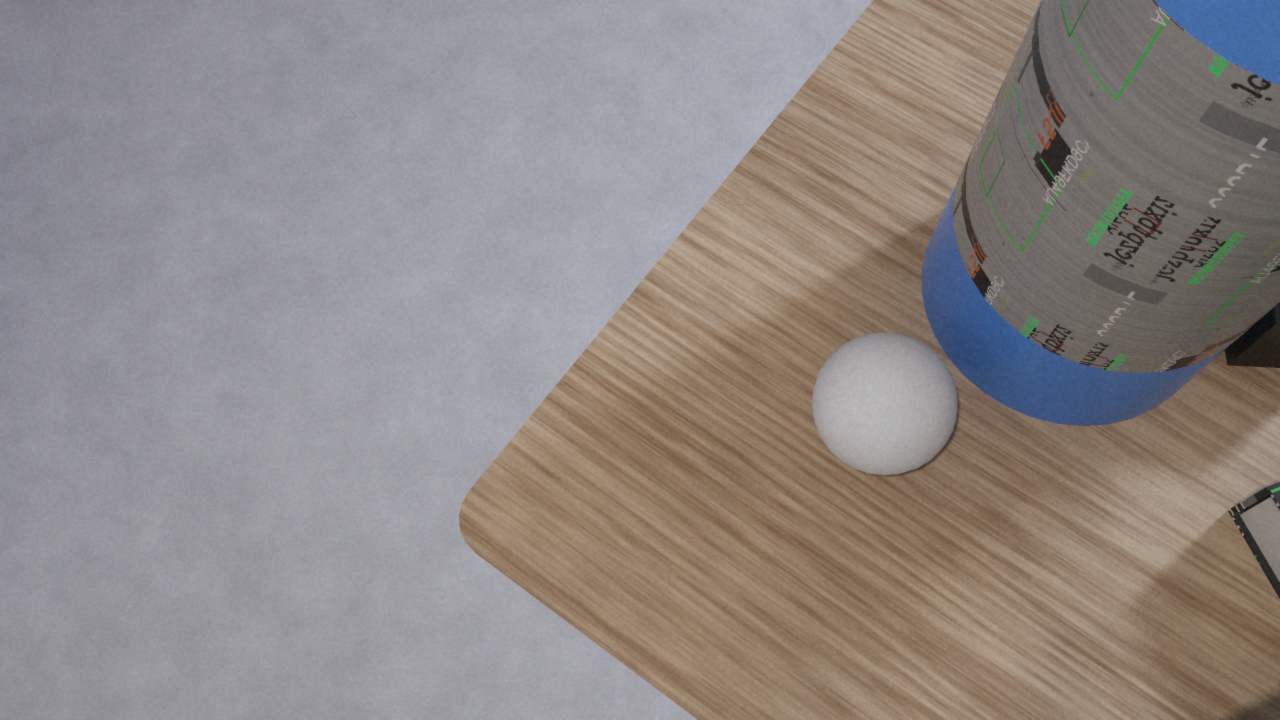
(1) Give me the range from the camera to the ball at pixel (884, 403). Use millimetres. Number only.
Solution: 301
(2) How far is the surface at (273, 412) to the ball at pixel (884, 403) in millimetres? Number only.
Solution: 1089
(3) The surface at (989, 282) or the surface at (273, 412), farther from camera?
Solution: surface at (273, 412)
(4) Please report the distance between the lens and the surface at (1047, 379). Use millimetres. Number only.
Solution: 318
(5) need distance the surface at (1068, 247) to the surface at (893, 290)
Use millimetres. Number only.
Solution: 92
